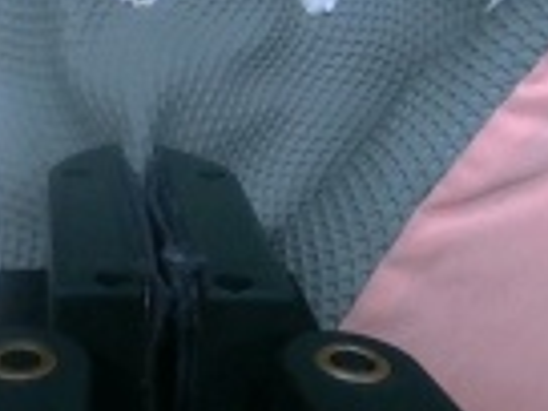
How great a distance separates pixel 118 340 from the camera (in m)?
0.077

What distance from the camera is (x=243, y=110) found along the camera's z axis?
0.428ft

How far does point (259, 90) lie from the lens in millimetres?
132

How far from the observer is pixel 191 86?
0.424 feet

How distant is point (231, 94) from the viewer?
0.430ft

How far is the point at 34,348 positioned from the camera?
70 millimetres
